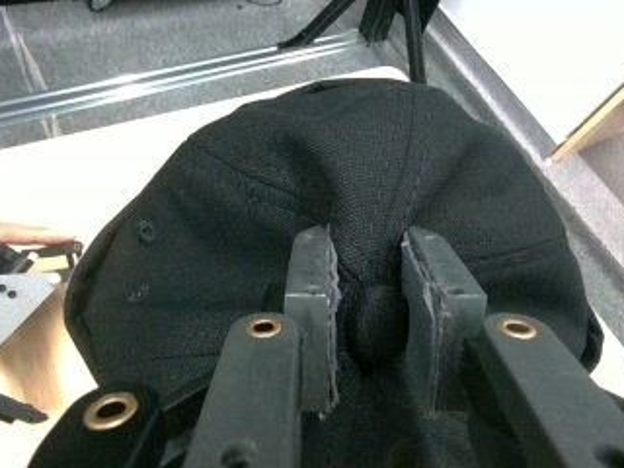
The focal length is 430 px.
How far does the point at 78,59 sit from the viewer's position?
1.286 meters

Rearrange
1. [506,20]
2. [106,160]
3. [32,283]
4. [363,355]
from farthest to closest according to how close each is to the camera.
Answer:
[506,20] > [106,160] > [32,283] > [363,355]

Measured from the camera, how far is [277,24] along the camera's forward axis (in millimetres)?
1517

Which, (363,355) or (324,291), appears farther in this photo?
(363,355)

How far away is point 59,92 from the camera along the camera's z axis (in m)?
1.216

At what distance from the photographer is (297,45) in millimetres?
1456

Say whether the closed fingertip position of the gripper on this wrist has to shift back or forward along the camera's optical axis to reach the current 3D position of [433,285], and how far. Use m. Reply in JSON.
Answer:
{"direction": "back", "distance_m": 0.028}

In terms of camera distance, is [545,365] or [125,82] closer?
[545,365]

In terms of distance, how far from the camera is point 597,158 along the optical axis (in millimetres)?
1491

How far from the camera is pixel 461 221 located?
5.44 inches

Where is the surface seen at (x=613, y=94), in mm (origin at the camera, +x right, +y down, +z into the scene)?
(874, -404, 1181)

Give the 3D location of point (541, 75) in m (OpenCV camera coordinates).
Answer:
(0.751, -0.521, 1.349)

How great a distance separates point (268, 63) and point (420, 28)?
500 mm

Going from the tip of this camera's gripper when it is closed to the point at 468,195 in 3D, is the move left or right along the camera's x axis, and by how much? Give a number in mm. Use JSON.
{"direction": "right", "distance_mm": 42}

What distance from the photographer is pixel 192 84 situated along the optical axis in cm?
131.8

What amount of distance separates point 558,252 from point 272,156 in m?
0.105

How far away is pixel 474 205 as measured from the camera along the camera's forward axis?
14.5 cm

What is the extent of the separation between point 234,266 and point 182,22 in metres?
1.532

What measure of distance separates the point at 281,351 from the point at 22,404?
1.145ft

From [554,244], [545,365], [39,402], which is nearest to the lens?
[545,365]

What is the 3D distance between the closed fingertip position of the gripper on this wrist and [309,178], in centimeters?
3.7

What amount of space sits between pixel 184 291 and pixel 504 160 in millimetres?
128

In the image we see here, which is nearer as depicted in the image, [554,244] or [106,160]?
[554,244]

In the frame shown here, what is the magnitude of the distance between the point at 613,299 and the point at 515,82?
77.9 centimetres

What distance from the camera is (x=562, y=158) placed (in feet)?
4.776

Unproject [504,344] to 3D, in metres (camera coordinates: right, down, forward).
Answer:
(0.031, 0.018, 0.068)

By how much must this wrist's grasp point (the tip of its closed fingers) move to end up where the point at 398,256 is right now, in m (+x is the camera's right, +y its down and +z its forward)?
(0.011, 0.000, 0.007)
